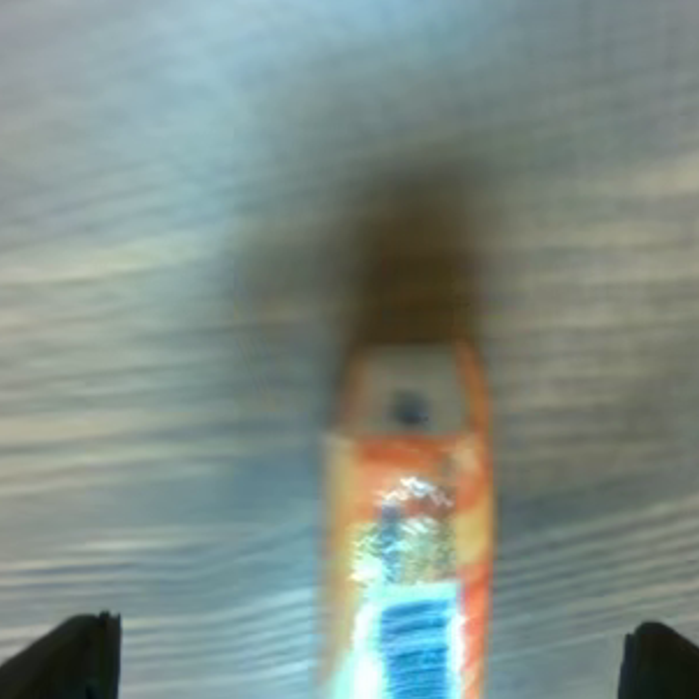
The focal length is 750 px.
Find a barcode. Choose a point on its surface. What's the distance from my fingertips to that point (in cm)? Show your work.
Where the fingertips would meet: pixel (373, 657), depth: about 9.5 cm
Barcode: pixel (415, 623), depth: about 12.4 cm
Ahead = object depth - fingertip depth = 12.4 - 9.5 = 2.9 cm
Right of the fingertips: about 0.7 cm
Down from the fingertips: about 0.5 cm
Distance = sqrt(ahead^2 + right^2 + down^2) = sqrt(2.9^2 + 0.7^2 + 0.5^2) = 3.0 cm
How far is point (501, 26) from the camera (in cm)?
14.2
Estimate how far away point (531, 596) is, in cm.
18.5
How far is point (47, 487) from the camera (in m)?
0.17
